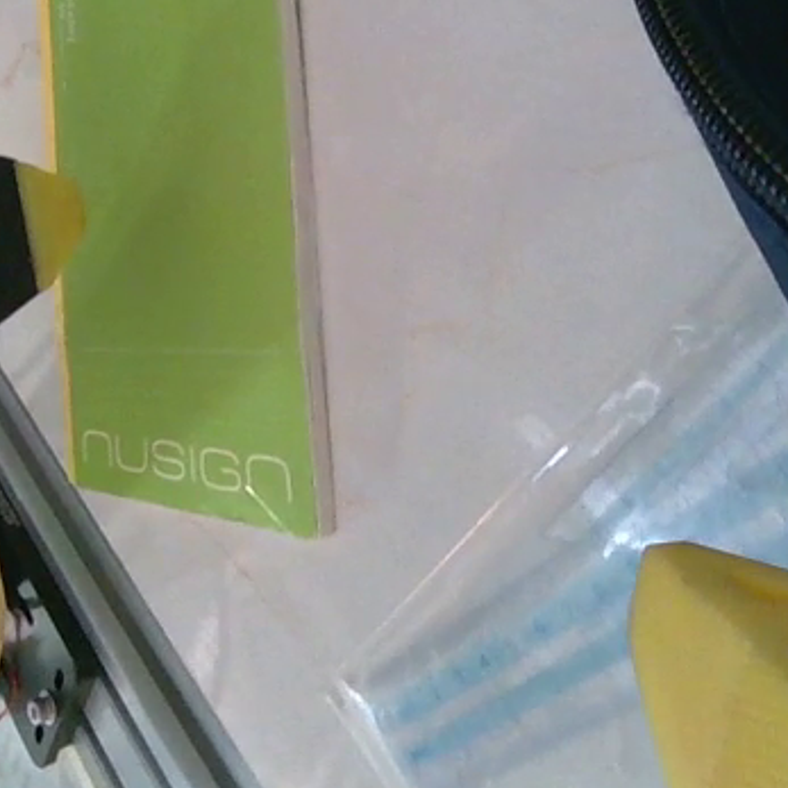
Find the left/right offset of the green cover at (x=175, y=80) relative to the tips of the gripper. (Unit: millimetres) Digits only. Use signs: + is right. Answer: -47
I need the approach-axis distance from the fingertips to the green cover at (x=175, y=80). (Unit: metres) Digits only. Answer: 0.230
